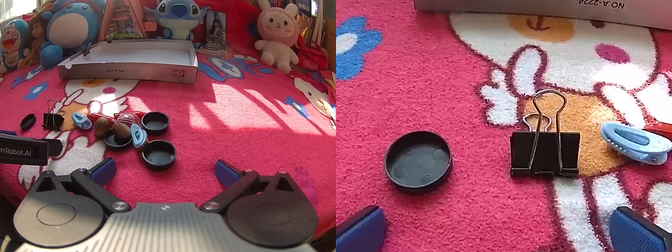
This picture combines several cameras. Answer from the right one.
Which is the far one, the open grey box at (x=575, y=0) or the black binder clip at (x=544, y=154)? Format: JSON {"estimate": "open grey box"}
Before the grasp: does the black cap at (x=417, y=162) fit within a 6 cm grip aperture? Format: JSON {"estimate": true}
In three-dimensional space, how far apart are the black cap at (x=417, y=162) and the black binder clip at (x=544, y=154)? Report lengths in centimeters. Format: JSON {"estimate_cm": 6}
